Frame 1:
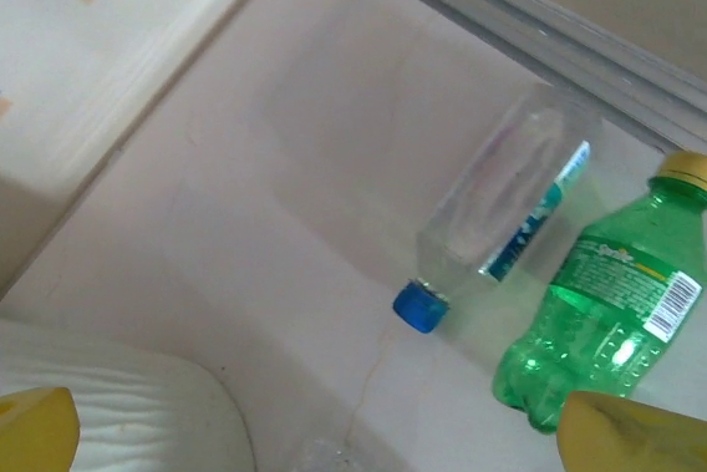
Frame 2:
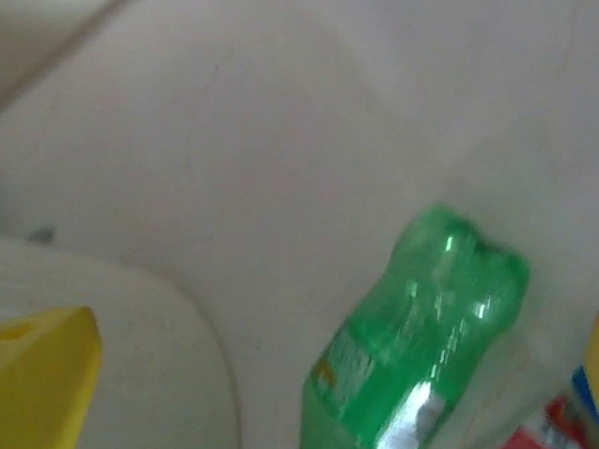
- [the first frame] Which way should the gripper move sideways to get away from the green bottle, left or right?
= left
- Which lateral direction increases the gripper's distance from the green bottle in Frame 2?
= left
